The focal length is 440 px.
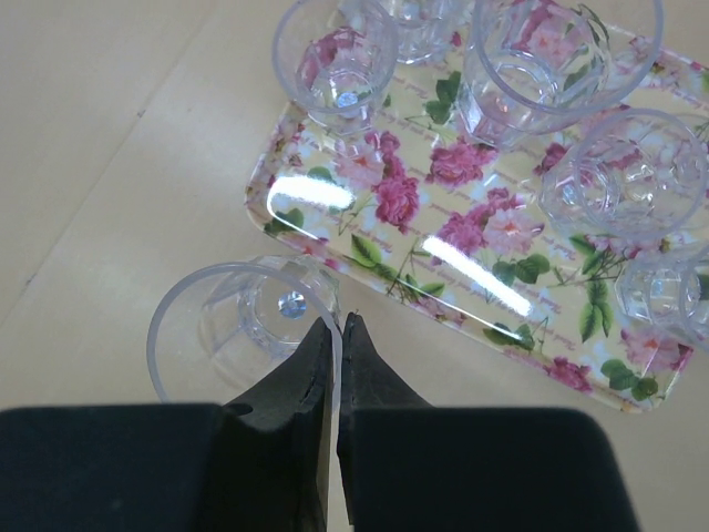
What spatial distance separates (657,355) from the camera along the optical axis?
10.99 inches

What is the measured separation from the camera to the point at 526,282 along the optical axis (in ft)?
0.93

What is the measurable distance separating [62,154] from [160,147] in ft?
0.23

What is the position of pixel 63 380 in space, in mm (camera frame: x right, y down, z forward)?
(-204, 78, 301)

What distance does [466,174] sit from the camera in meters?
0.28

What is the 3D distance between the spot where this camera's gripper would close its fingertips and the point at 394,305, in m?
0.14

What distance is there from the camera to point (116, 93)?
0.30 metres

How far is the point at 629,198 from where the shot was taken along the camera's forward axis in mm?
277

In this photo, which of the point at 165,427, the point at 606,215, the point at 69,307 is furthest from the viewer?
the point at 69,307

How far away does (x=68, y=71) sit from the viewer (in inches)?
11.79

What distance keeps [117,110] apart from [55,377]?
190 millimetres

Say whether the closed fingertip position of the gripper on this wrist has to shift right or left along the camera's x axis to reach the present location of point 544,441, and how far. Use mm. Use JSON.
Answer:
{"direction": "right", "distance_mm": 19}

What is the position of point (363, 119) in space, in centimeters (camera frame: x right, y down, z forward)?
(0.5, -9.5, 27.9)

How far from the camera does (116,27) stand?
0.977ft

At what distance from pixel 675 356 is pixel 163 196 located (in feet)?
1.14

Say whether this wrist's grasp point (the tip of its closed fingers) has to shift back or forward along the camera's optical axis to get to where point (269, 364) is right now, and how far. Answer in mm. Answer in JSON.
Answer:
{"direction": "forward", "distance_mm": 76}

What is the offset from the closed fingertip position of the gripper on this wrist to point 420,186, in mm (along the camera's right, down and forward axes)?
(47, -73, 136)

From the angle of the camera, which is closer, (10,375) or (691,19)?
(691,19)

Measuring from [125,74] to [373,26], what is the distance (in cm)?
17.2

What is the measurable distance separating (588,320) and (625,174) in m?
0.10

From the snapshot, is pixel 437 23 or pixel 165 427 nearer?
pixel 165 427

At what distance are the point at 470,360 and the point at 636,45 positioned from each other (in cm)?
22.5

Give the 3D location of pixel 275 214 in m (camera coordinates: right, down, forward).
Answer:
(-0.054, -0.036, 0.291)

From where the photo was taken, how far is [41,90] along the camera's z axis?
0.986ft

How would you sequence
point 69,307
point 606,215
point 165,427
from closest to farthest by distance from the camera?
point 165,427, point 606,215, point 69,307

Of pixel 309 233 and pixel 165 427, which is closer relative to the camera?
pixel 165 427

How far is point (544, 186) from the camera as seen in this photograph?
28.1 centimetres
